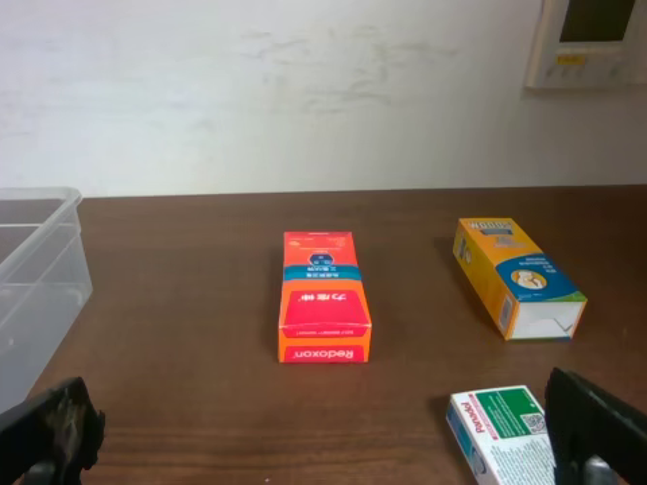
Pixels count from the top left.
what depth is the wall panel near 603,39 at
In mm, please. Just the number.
544

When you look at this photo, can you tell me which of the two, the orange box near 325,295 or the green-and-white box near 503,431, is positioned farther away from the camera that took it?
orange box

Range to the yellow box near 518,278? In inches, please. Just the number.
14.3

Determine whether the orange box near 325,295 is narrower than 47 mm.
No

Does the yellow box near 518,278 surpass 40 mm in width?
Yes

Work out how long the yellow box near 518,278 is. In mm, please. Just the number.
145

